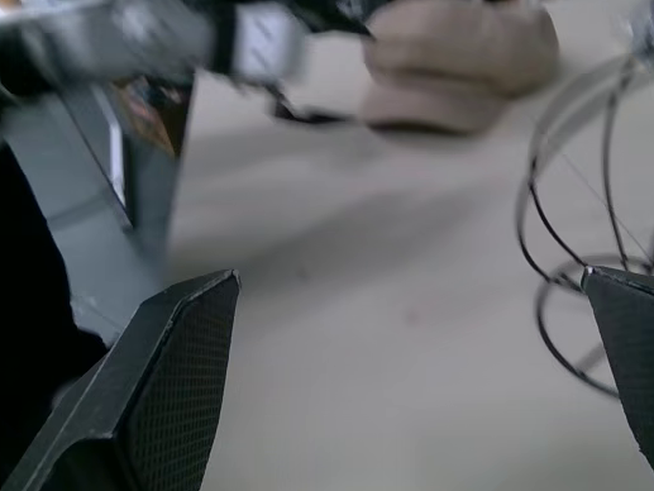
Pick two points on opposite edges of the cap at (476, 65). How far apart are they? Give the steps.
True size ≈ 22.8 cm
Edges: (364, 57), (556, 71)
Size in the image = √((556 - 364)² + (71 - 57)²) = 193 px
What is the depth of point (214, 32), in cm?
37.6
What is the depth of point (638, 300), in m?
0.084
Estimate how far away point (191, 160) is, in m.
0.552
